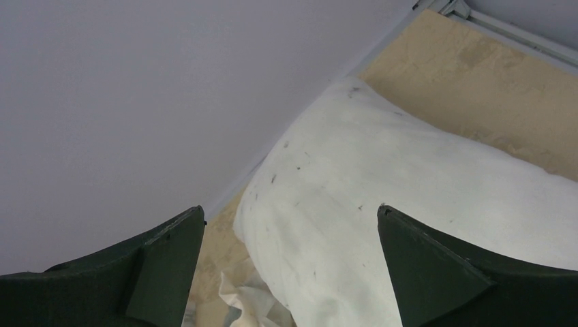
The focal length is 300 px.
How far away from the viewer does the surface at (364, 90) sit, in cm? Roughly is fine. 43 centimetres
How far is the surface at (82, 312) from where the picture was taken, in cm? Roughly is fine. 6 centimetres
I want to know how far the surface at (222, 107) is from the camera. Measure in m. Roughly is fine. 0.55 metres
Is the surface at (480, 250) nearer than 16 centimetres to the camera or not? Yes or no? Yes
